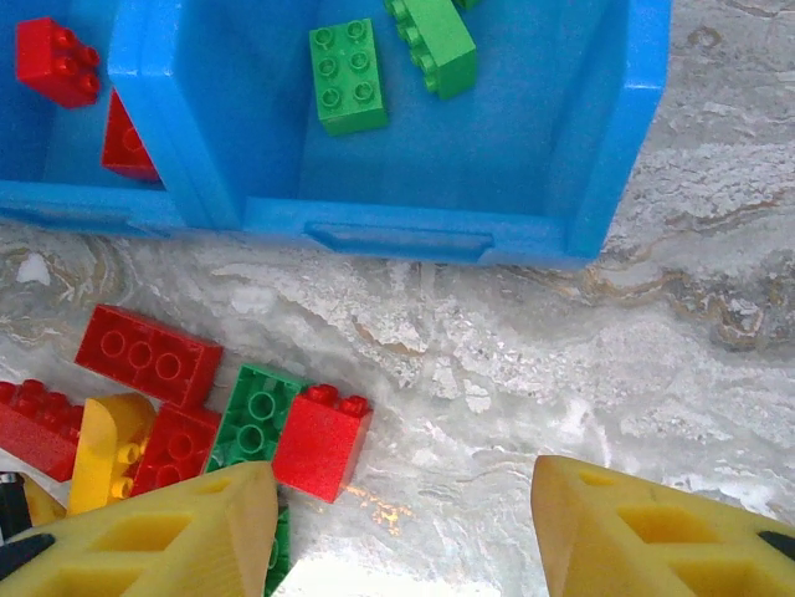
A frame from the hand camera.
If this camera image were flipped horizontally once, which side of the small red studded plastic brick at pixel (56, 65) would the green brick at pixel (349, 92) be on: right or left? Left
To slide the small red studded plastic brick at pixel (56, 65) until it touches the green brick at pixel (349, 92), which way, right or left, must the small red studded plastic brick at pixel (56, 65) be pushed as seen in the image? Right
